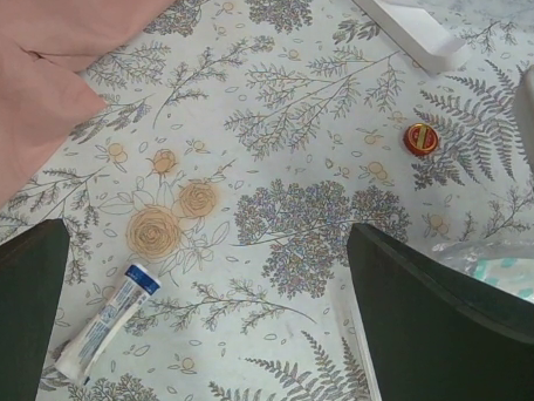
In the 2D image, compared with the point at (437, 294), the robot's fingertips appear higher.
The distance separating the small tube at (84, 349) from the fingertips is 216 mm.
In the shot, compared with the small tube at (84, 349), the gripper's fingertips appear higher.
